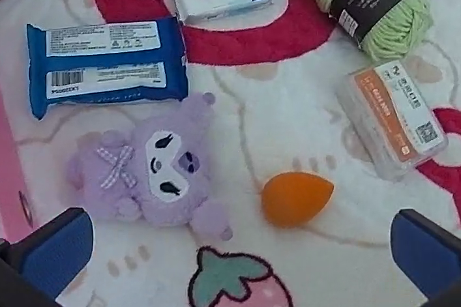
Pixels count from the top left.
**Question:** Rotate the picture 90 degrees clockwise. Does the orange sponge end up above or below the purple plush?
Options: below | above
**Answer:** below

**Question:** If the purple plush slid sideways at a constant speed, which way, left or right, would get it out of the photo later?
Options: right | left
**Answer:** right

